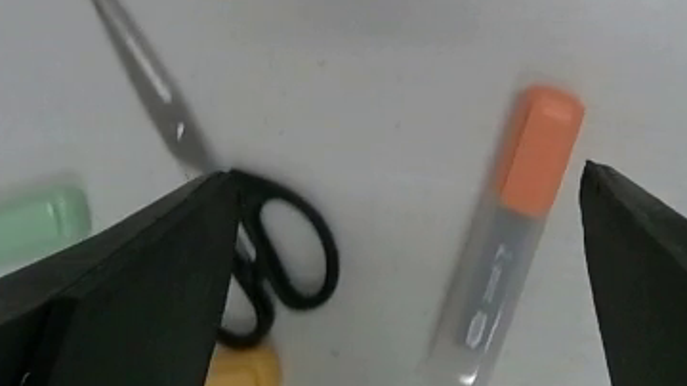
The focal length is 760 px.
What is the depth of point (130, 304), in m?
0.095
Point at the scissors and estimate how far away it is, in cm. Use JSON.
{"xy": [260, 272], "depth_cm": 28.9}
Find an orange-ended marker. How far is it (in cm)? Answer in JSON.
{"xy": [542, 128], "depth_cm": 27.2}
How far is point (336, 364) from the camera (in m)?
0.291
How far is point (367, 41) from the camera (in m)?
0.289
